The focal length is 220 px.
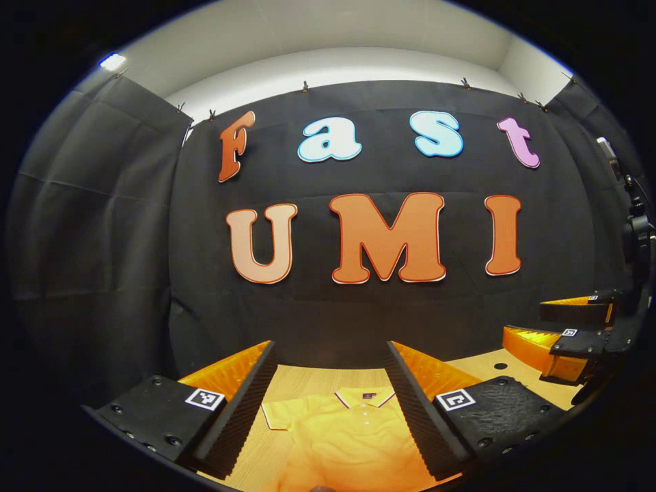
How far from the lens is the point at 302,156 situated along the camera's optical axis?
774 mm

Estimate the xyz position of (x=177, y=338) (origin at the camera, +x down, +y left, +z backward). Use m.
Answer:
(0.467, 0.682, -0.726)

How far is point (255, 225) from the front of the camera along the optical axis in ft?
2.67

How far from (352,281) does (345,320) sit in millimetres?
168

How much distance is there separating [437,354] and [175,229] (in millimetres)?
1278

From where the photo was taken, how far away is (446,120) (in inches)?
25.75

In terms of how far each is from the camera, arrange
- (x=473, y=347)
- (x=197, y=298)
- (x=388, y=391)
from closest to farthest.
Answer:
(x=388, y=391)
(x=473, y=347)
(x=197, y=298)

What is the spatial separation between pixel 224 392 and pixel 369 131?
897mm

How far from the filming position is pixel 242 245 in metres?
0.82

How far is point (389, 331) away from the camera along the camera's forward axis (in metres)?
0.69

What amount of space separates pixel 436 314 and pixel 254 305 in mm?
686

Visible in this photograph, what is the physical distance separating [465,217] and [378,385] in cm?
70.5

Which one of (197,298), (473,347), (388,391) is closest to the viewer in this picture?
(388,391)

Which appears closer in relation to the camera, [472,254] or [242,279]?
[472,254]

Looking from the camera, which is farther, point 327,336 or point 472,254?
point 327,336

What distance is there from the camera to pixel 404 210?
2.268ft

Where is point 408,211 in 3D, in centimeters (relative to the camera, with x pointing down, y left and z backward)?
(-13.3, -27.1, -68.9)

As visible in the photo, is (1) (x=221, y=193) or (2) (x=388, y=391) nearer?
(2) (x=388, y=391)

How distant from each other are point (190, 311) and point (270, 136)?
3.069 ft

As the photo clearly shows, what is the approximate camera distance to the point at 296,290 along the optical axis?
0.77 metres

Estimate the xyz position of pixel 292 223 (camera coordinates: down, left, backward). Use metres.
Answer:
(-0.092, 0.130, -0.781)

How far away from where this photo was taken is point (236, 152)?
34.07 inches

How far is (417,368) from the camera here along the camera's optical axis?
0.10 m
